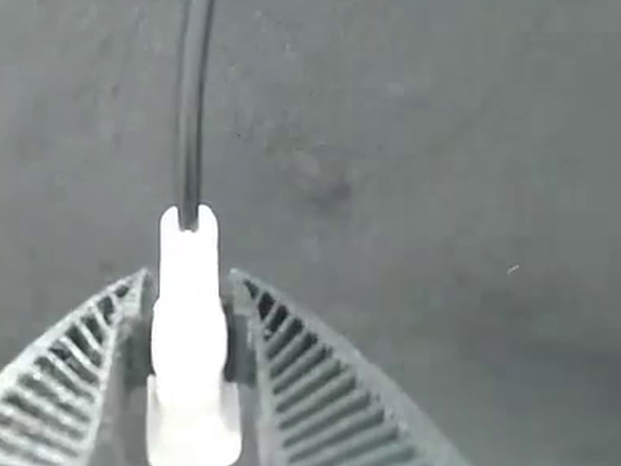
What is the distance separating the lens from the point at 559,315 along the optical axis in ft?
0.740

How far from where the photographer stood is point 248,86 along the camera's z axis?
0.838 feet

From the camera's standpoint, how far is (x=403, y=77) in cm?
25.3

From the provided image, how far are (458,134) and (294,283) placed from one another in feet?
0.243

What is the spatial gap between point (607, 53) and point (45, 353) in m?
0.217

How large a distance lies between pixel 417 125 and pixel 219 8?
0.087 meters

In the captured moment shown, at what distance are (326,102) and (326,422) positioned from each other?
171 millimetres

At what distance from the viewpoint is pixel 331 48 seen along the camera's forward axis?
258mm

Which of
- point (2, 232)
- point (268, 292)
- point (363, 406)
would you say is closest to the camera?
point (363, 406)

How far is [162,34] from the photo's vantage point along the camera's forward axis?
26.4 centimetres

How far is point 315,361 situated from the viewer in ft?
0.355

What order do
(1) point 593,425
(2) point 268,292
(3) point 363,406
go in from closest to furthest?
(3) point 363,406 → (2) point 268,292 → (1) point 593,425

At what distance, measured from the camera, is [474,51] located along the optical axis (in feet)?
0.836

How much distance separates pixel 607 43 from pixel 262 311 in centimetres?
18.5

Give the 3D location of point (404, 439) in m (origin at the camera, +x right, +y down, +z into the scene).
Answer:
(0.011, 0.025, 0.093)

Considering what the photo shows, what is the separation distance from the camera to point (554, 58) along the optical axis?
252 mm

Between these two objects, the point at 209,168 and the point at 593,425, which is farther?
the point at 209,168

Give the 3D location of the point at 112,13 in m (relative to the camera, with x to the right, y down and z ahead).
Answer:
(-0.075, -0.084, 0.268)

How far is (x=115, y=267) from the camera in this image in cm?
23.7

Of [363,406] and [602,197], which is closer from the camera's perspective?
[363,406]

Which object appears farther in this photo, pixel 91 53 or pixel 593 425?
pixel 91 53

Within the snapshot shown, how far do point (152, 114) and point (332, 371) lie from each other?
0.564 ft

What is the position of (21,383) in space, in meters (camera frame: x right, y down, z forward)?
(-0.039, 0.020, 0.096)
